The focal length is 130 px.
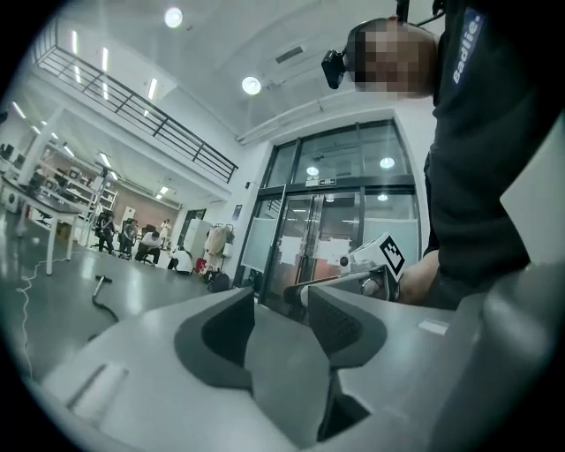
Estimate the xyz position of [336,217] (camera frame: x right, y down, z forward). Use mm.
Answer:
(1011, -122, 2351)

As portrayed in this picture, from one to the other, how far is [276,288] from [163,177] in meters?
4.80

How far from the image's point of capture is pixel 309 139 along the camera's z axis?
3535mm

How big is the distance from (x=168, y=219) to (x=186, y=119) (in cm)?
559.4

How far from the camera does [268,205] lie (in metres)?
3.54

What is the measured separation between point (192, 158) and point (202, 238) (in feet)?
8.05

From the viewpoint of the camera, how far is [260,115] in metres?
3.55

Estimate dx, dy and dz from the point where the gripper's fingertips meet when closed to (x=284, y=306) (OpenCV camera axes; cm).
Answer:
(4.6, 155.7, 224.0)

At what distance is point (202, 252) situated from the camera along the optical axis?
380.6cm

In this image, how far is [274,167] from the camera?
4.03 meters

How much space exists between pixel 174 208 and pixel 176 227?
1079mm

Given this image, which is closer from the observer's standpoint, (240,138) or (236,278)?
(236,278)

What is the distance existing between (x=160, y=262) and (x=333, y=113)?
6.53 metres

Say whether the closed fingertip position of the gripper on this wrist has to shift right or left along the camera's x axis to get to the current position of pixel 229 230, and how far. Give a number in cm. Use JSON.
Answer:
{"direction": "left", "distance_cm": 129.3}

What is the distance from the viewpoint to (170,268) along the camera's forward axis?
280.8 cm

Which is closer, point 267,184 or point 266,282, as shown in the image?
point 266,282

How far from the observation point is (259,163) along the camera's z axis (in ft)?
12.42

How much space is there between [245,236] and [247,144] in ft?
11.68

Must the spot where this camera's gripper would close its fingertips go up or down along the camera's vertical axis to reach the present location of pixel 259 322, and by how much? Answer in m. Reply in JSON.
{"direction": "down", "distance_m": 1.522}

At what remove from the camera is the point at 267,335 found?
1.51 metres

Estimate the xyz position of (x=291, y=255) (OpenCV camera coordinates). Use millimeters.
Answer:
(197, 632, 2628)

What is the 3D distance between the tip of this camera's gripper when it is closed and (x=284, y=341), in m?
2.04

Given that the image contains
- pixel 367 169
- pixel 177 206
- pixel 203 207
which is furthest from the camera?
pixel 177 206

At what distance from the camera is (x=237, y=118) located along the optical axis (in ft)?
12.40

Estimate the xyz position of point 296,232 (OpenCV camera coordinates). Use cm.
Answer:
(29.5, 17.4, 273.9)

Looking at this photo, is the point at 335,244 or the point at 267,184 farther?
the point at 267,184

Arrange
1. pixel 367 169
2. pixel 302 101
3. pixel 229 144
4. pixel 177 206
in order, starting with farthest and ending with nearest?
pixel 177 206 → pixel 229 144 → pixel 302 101 → pixel 367 169
